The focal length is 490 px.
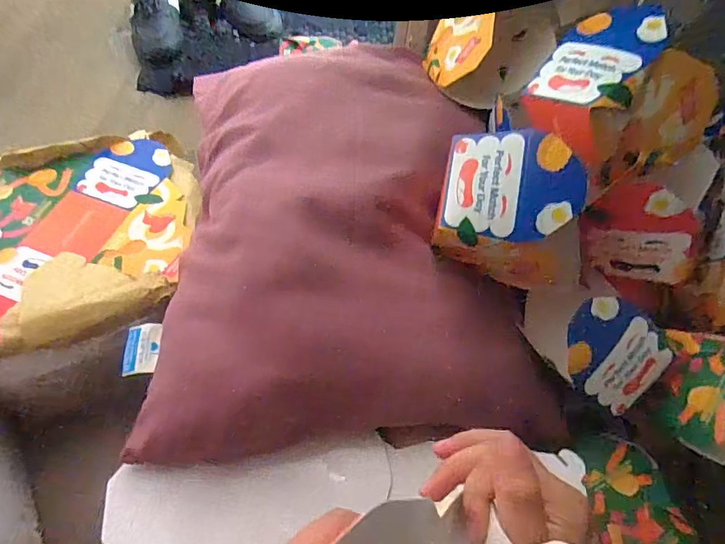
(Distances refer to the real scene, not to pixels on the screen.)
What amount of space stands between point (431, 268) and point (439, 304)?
0.04 m

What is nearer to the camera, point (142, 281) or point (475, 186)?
point (475, 186)

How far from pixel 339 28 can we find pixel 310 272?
812mm

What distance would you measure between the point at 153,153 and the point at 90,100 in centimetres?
37.2

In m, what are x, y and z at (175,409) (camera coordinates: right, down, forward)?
(-0.160, 0.117, 0.411)

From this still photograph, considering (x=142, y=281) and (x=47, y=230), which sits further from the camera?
(x=47, y=230)

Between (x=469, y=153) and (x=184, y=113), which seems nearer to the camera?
(x=469, y=153)

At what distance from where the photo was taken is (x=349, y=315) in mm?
461

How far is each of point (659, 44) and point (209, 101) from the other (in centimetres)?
50.6

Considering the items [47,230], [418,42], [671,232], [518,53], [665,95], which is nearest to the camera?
[665,95]

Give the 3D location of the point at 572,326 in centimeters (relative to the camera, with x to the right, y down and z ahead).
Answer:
(19.5, 5.0, 46.0)

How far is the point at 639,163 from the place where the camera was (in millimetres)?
452

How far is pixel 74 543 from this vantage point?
0.50 m

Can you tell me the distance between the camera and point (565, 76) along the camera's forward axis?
0.45m

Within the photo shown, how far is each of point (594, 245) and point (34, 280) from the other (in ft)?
1.95

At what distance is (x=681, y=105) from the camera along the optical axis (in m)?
0.43

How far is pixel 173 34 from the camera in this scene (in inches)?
36.75

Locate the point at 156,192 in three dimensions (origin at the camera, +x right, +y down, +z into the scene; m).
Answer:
(-0.253, -0.097, 0.593)

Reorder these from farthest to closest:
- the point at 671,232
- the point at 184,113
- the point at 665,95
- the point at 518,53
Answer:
the point at 184,113 > the point at 518,53 > the point at 671,232 > the point at 665,95

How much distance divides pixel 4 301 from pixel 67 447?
16.4 centimetres

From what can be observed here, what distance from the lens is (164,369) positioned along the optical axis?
43.5cm

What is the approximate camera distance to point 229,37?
0.98 metres

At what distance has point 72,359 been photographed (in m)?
0.49
